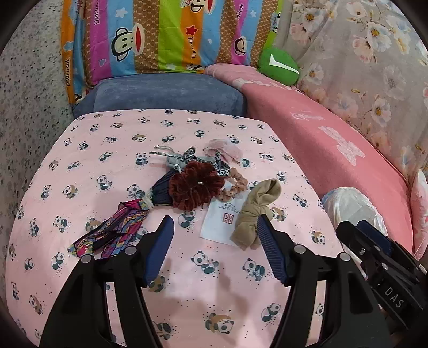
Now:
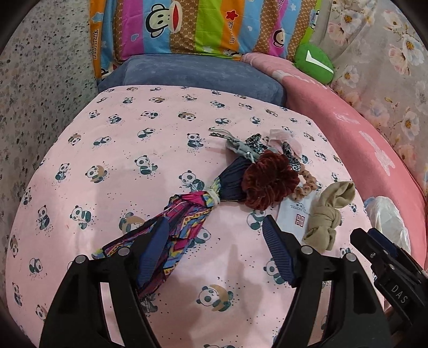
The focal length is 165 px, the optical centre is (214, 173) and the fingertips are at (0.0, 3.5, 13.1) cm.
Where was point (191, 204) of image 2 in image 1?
[131, 209]
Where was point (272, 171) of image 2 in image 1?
[193, 178]
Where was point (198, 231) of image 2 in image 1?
[137, 228]
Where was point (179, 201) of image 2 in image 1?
[122, 207]
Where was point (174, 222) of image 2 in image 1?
[118, 222]
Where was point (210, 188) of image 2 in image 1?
[146, 195]
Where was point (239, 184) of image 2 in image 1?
[167, 191]
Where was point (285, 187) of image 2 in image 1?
[209, 190]
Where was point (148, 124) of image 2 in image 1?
[107, 149]
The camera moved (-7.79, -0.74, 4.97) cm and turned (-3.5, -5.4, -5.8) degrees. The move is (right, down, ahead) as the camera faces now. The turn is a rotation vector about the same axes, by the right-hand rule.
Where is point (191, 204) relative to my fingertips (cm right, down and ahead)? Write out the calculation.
Same point in image 1: (131, 209)
Lens distortion: too large to triangulate
Depth by eye ≈ 17.5 cm
Right of the camera = (x - centre x) * depth / focal length = (191 - 214) * 17.5 / 165 = -2.4 cm
Down from the camera = (y - centre y) * depth / focal length = (204 - 173) * 17.5 / 165 = 3.3 cm
Offset = (right, down, depth) - fingertips = (-2.4, 3.3, 17.5) - (0.0, 3.5, 13.1) = (-2.4, -0.2, 4.4) cm
Between the fingers? no
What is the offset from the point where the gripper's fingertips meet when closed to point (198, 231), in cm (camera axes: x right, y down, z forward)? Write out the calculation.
Same point in image 1: (137, 228)
Lens distortion: too large to triangulate
Depth by eye ≈ 16.4 cm
Right of the camera = (x - centre x) * depth / focal length = (198 - 214) * 16.4 / 165 = -1.6 cm
Down from the camera = (y - centre y) * depth / focal length = (231 - 173) * 16.4 / 165 = 5.8 cm
Offset = (right, down, depth) - fingertips = (-1.6, 5.8, 16.4) - (0.0, 3.5, 13.1) = (-1.6, 2.3, 3.3) cm
Between the fingers? no
